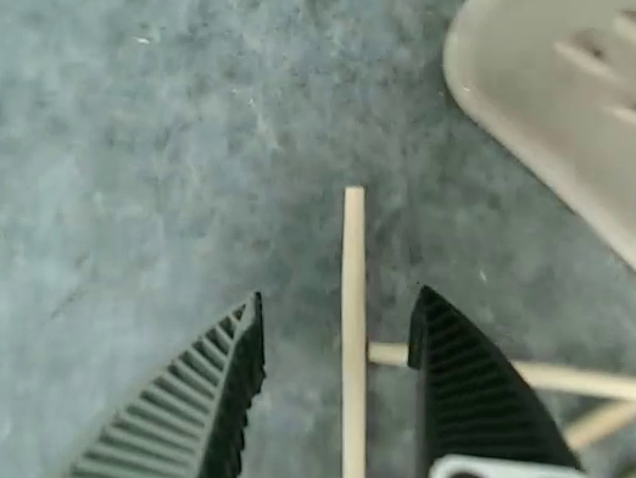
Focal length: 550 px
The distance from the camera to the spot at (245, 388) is 0.112 meters.
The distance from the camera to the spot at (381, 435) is 0.156 meters.
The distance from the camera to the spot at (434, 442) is 0.085 meters.
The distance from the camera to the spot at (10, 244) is 0.144 meters.
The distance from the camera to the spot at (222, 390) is 0.097 meters.
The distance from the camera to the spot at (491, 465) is 0.077 meters.
